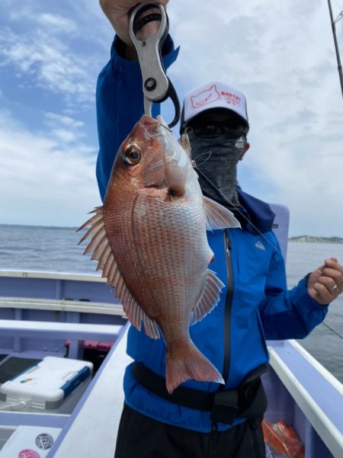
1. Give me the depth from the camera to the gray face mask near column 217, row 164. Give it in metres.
Looking through the camera, the gray face mask near column 217, row 164 is about 1.305 m away.
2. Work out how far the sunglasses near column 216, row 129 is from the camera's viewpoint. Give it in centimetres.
The sunglasses near column 216, row 129 lies at roughly 131.0 cm from the camera.
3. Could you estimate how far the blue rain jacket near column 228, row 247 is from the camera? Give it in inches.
The blue rain jacket near column 228, row 247 appears at a camera distance of 48.8 in.
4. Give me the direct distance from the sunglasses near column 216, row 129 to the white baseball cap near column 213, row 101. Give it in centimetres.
The vector from the sunglasses near column 216, row 129 to the white baseball cap near column 213, row 101 has a length of 7.5 cm.
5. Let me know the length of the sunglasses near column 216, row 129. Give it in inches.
The object referred to as the sunglasses near column 216, row 129 is roughly 6.6 in long.
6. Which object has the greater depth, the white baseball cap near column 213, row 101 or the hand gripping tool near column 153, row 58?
Of the two, the white baseball cap near column 213, row 101 and the hand gripping tool near column 153, row 58, the farther is the white baseball cap.
